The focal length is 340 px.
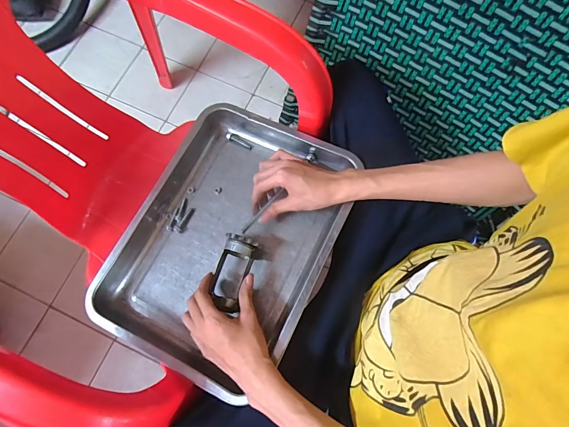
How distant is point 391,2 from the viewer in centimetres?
65.6

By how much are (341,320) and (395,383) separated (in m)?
0.142

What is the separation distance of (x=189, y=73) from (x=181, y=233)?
756 millimetres

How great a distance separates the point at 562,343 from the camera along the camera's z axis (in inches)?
7.48

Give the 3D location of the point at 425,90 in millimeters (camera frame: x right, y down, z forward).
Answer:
(303, -265, 731)

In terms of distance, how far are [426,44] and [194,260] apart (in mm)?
605

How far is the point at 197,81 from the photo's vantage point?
3.643 ft

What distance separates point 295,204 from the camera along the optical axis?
0.500 metres

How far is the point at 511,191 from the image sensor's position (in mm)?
403

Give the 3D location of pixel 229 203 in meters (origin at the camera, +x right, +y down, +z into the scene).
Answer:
(-0.092, -0.016, 0.566)

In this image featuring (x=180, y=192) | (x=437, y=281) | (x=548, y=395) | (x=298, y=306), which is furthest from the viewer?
(x=180, y=192)

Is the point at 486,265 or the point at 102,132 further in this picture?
the point at 102,132

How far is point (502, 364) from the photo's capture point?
216mm

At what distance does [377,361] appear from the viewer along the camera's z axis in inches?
16.51

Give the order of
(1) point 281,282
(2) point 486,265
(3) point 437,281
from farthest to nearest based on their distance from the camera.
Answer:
(1) point 281,282 > (3) point 437,281 > (2) point 486,265

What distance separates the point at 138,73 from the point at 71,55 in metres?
0.238

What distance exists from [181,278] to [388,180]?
13.56 inches

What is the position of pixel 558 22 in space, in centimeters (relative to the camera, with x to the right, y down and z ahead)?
(44.8, -31.3, 55.6)

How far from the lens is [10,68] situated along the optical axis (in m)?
0.415

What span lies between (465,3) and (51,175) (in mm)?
744

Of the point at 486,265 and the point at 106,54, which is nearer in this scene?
the point at 486,265

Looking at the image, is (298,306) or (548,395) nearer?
(548,395)

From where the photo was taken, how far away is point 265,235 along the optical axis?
0.547 metres
